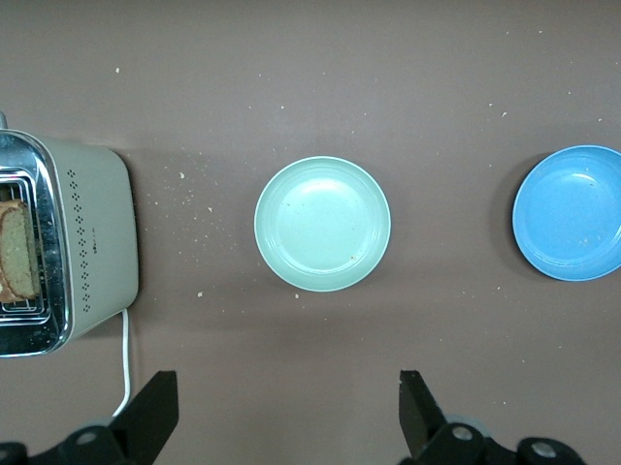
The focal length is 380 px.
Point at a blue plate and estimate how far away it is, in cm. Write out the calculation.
Position in the image: (568, 201)
Edge pixels: (566, 148), (566, 280)
Apparent size = 280 - 148 = 132 px
Physical size ~ 19.4 cm
Distance = focal length * physical size / apparent size = 380 * 19.4 / 132 = 55.8 cm
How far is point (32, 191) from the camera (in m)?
0.389
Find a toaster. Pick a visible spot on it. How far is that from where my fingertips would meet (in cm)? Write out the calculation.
Where the fingertips would meet: at (290, 378), depth ~ 16.4 cm
Toaster: at (72, 184), depth ~ 42.2 cm
Ahead = object depth - fingertip depth = 42.2 - 16.4 = 25.8 cm
Right of the fingertips ~ -26.3 cm
Down from the fingertips ~ -12.1 cm
Straight-line distance = sqrt(ahead**2 + right**2 + down**2) = sqrt(25.8**2 + (-26.3)**2 + (-12.1)**2) = 38.8 cm
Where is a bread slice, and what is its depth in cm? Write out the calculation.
Position in the image: (20, 285)
Edge pixels: (20, 201), (20, 300)
Apparent size = 300 - 201 = 99 px
Physical size ~ 10.4 cm
Distance = focal length * physical size / apparent size = 380 * 10.4 / 99 = 39.9 cm
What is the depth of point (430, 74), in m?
0.542
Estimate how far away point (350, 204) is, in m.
0.560
